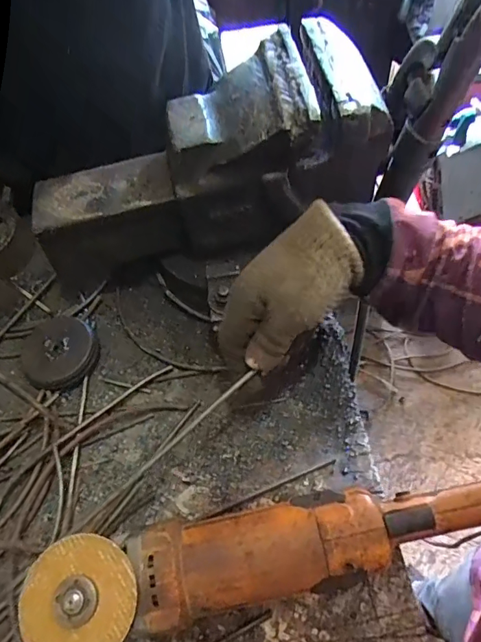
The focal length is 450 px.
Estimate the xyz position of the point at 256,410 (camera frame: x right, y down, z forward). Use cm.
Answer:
(1.5, 8.7, 44.1)

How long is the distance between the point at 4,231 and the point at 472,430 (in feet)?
4.118

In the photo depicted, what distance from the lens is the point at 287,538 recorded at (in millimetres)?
320

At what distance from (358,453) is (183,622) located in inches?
7.72

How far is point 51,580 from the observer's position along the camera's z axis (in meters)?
0.304

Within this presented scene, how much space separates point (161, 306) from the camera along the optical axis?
507mm

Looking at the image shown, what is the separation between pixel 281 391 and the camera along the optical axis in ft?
1.466

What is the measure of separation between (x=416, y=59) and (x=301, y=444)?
0.342 metres

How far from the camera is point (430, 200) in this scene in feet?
4.152

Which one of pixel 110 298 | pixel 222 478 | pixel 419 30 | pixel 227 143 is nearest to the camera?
pixel 227 143

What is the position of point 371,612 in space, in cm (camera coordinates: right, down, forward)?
(10.1, 22.5, 35.0)

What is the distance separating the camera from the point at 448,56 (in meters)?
0.336

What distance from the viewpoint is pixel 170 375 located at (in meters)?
0.468

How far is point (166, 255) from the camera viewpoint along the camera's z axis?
46.9 cm

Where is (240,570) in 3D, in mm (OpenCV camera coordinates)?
(0, 173, 316)

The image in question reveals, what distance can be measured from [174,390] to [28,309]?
8.02 inches

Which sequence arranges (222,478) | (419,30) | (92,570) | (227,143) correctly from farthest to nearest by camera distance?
1. (419,30)
2. (222,478)
3. (227,143)
4. (92,570)

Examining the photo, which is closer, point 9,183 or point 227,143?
point 227,143

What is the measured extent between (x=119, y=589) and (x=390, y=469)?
1.075 meters

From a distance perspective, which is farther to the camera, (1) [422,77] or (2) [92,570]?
(1) [422,77]

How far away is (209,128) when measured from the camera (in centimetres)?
36.4

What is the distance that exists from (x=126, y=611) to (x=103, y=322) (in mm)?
294

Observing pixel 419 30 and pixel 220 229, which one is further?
pixel 419 30
